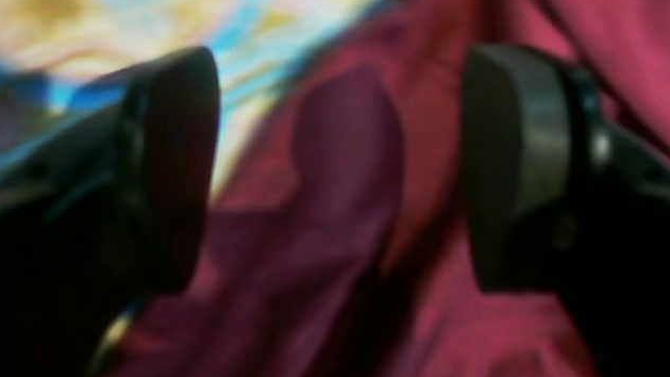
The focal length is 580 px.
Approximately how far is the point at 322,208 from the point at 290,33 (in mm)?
44

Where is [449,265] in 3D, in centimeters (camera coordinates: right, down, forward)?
(2.9, 1.9, 14.8)

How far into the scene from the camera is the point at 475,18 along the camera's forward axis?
0.503ft

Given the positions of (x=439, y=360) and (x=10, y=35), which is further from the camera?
(x=439, y=360)

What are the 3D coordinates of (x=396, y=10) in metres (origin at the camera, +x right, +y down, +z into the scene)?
(0.016, -0.048, 0.150)

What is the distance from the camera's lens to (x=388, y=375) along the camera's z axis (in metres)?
0.15

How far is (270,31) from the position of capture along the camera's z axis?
0.14 metres

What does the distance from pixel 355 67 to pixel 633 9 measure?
0.258 ft

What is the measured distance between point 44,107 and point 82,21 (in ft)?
0.07

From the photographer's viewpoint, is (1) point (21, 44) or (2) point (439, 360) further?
(2) point (439, 360)

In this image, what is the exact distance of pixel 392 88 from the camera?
15.0 cm

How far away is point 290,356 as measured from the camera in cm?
13.7

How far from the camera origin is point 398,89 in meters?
0.15

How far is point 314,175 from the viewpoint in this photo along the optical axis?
146 millimetres

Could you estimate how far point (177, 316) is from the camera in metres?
0.14

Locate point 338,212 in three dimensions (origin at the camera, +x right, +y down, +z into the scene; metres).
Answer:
(0.001, 0.005, 0.143)

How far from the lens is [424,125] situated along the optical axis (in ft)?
0.49

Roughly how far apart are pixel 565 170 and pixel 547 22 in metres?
0.09

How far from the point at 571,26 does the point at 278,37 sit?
7.7 cm

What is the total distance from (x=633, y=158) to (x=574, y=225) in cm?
1.2
